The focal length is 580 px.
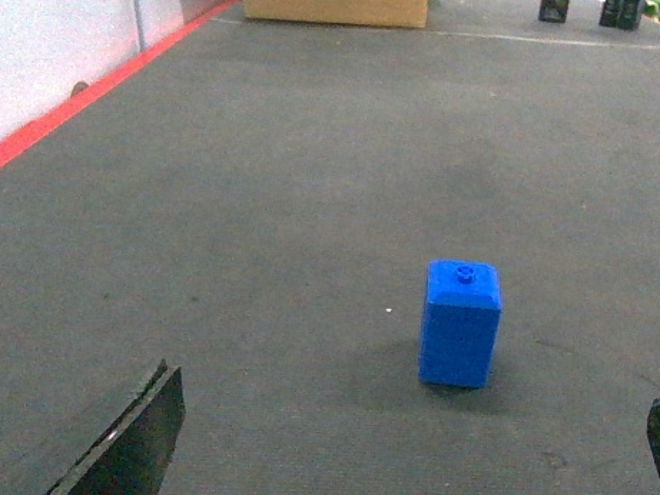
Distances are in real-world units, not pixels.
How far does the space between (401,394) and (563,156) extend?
482mm

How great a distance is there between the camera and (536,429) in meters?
0.344

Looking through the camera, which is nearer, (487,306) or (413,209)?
(487,306)

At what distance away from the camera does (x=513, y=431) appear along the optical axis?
1.126 feet

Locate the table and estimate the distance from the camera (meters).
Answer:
(334,166), 0.680 meters

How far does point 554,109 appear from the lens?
888mm

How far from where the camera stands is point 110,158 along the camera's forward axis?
0.699 metres

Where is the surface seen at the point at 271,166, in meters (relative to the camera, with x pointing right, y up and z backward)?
(-0.067, 0.095, -0.679)

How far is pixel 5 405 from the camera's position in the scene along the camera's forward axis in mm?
371

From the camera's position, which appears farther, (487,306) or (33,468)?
(487,306)

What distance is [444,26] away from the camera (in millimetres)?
1437

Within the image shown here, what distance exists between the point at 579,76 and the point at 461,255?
740 mm

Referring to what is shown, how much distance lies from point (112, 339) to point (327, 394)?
0.161 meters

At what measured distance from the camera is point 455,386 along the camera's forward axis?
374mm

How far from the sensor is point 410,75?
103.2 centimetres

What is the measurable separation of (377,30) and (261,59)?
1.277 feet

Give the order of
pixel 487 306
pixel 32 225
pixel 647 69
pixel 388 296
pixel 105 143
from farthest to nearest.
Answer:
pixel 647 69 > pixel 105 143 > pixel 32 225 > pixel 388 296 > pixel 487 306

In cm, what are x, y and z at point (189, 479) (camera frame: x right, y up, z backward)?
(-7.5, -12.6, -32.1)
